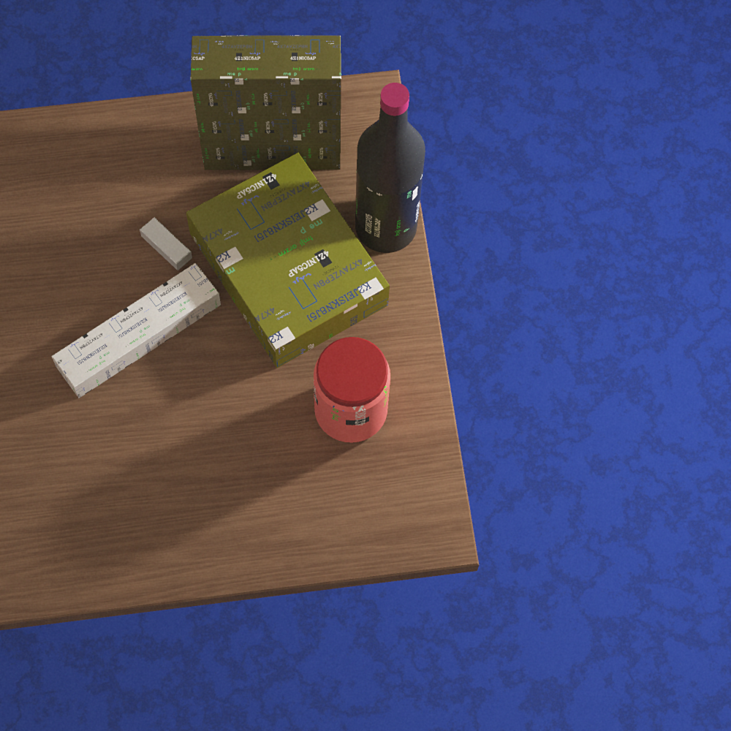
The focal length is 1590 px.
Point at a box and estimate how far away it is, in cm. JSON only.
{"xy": [267, 100], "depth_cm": 181.7}
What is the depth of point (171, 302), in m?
1.861
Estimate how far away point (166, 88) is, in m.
2.994
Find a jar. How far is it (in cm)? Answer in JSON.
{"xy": [351, 389], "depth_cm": 172.7}
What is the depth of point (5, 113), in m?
1.992
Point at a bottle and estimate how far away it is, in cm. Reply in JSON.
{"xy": [389, 175], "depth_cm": 175.4}
